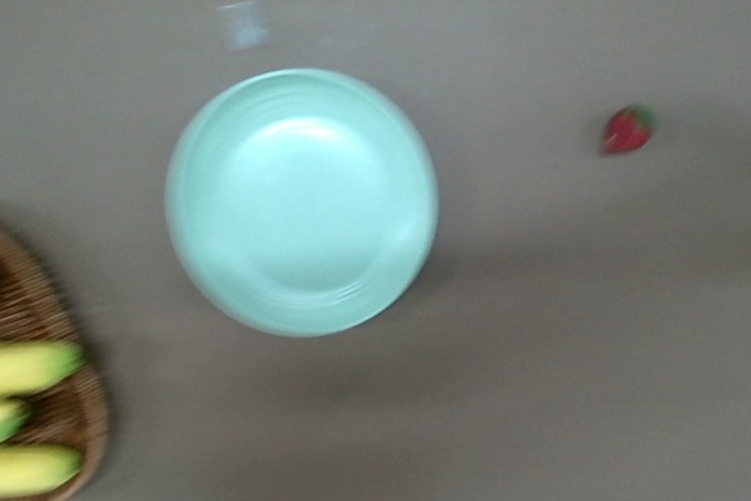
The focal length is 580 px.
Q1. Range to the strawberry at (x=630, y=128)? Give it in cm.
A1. About 43.5 cm from the camera.

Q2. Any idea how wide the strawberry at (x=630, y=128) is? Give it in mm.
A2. Looks like 34 mm.

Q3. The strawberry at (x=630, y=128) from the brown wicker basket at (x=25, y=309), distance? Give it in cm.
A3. 50.4 cm or so.

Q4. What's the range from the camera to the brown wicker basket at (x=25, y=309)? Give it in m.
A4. 0.473 m or so.

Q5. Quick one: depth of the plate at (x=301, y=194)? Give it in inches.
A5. Somewhere near 17.8 in.

